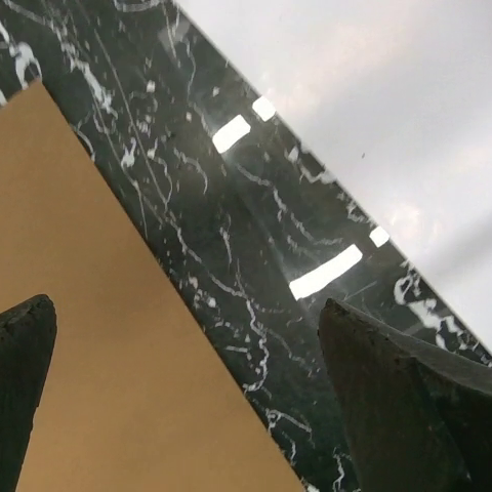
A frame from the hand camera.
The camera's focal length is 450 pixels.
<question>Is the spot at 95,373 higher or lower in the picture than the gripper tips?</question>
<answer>Lower.</answer>
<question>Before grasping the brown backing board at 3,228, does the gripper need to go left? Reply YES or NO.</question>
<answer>YES</answer>
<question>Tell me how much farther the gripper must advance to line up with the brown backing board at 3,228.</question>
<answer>Roughly 165 millimetres.</answer>
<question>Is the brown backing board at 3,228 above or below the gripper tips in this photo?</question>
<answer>Above.</answer>
